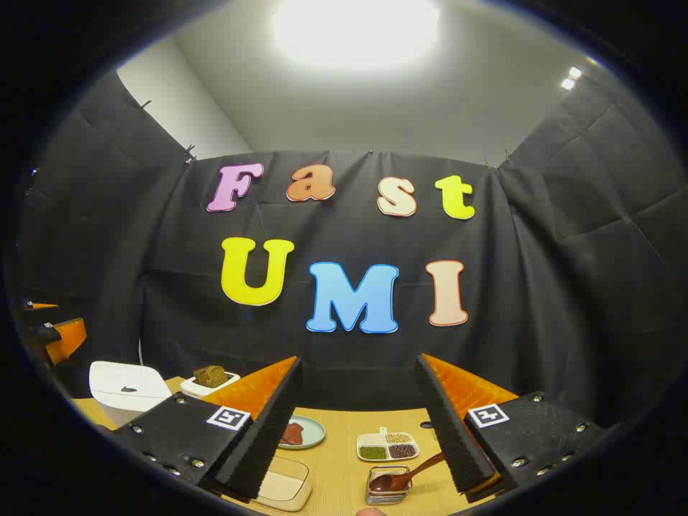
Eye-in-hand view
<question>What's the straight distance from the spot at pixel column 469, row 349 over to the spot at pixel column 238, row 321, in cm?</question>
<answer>94.0</answer>
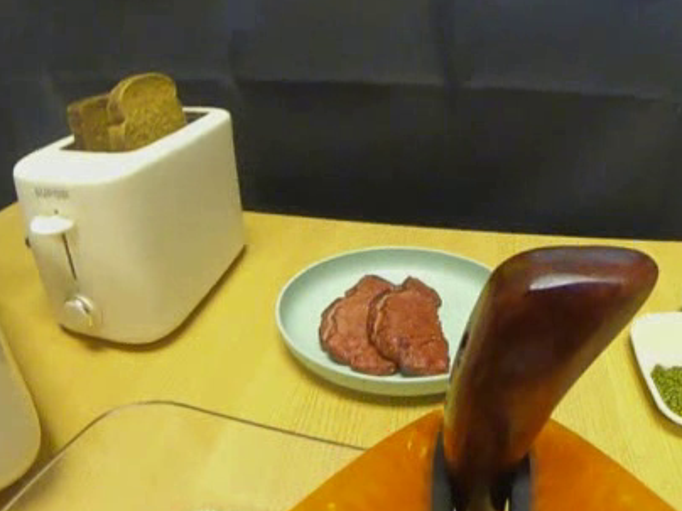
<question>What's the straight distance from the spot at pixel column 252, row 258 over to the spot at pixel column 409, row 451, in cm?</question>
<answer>47.6</answer>
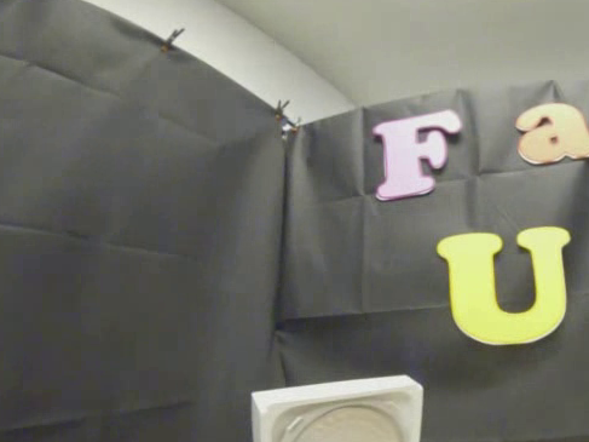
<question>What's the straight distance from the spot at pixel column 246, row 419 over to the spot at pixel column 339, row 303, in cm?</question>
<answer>49.1</answer>
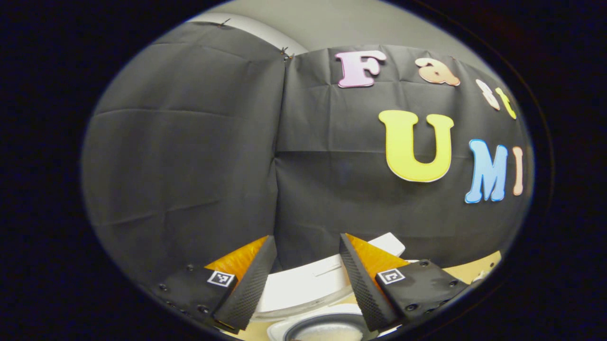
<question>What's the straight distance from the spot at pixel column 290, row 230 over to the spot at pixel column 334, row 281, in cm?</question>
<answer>72.5</answer>
